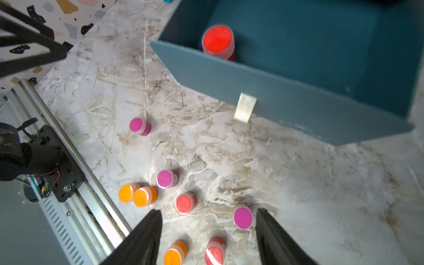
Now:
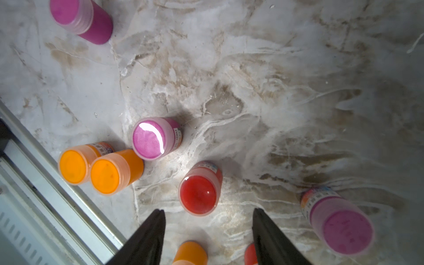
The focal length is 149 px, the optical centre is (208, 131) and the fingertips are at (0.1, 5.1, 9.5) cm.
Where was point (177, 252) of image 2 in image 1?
[170, 247]
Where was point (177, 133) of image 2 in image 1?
[176, 177]
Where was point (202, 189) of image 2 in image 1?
[186, 206]
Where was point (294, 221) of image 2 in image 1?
[231, 223]
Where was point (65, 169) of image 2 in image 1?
[121, 194]
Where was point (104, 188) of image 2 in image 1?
[140, 204]
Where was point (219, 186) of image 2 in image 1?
[195, 205]
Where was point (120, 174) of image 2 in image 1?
[147, 197]
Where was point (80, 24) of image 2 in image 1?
[141, 131]
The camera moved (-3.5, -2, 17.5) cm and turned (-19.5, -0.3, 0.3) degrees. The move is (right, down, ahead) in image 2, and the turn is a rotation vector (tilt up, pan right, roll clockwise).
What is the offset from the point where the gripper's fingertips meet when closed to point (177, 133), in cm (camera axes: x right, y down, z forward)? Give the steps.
Same point in image 1: (176, 177)
Lens distortion: small
Corrected for the turn = (176, 177) rotated by (19.5, 0.3, -0.3) degrees = (178, 125)
Parallax in y = 125 - 133 = -8 px, too small to triangulate
Depth by eye ≈ 13.6 cm
Right of the camera = (x - centre x) * depth / focal length = (177 - 208) * 13.6 / 149 = -2.8 cm
Down from the camera = (y - centre y) * depth / focal length = (133 - 131) * 13.6 / 149 = 0.2 cm
Offset = (right, down, depth) - fingertips = (-2.8, 0.2, 13.6) - (0.1, 5.1, 9.5) = (-2.9, -4.9, 4.1) cm
Between the fingers? no
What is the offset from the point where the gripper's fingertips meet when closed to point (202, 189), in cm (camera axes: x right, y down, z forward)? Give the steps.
Same point in image 1: (186, 206)
Lens distortion: small, but non-square pixels can throw off triangulation
Depth by eye ≈ 11.4 cm
Right of the camera ≈ -0.5 cm
Down from the camera ≈ 4.1 cm
Offset = (right, down, depth) - fingertips = (-0.5, 4.1, 11.4) - (0.1, 5.1, 9.5) = (-0.6, -1.0, 1.9) cm
Between the fingers? no
